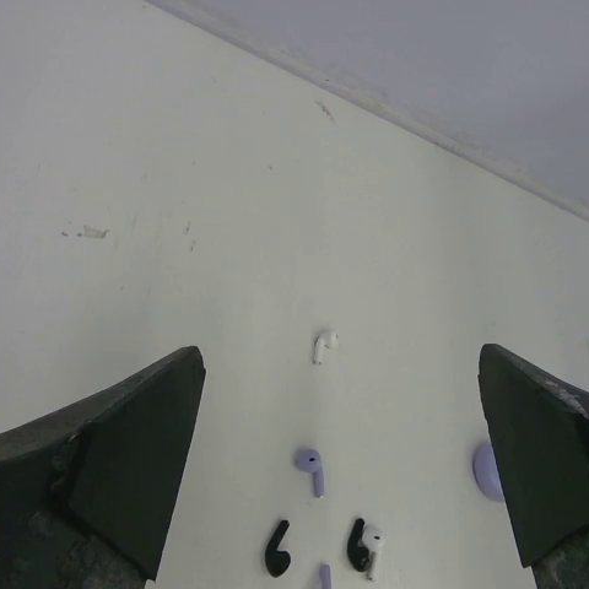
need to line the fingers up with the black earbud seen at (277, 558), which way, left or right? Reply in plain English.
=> Left, that's it.
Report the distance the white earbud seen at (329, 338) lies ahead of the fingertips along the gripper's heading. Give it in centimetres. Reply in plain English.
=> Approx. 13 cm.
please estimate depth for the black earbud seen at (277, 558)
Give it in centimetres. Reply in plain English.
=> Somewhere near 29 cm.
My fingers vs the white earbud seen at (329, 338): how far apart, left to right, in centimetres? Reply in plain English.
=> 1 cm to the left, more or less.
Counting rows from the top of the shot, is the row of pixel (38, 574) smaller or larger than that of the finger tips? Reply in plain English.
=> The row number is larger for pixel (38, 574).
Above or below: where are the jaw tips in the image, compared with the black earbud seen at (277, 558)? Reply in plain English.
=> The jaw tips appear above the black earbud seen at (277, 558) in the image.
